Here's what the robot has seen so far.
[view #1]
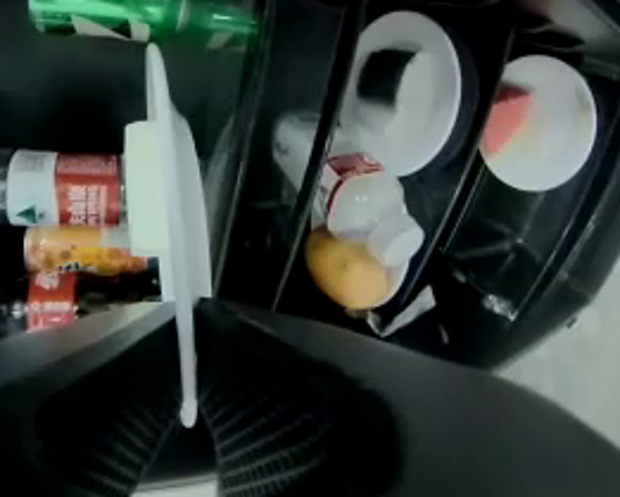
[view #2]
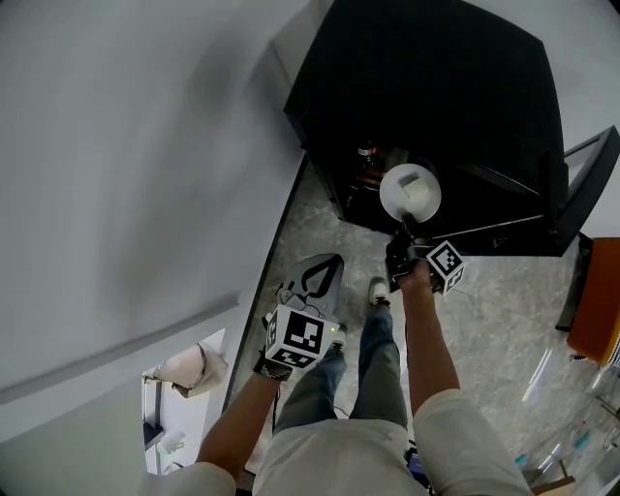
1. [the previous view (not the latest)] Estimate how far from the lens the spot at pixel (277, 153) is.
approx. 37.3 centimeters
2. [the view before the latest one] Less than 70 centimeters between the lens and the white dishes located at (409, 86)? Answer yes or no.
yes
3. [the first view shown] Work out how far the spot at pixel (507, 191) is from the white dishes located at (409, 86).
approx. 33.1 centimeters
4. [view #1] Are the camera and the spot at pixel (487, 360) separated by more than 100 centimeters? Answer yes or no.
no
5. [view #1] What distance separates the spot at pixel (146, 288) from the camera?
approx. 26.3 centimeters
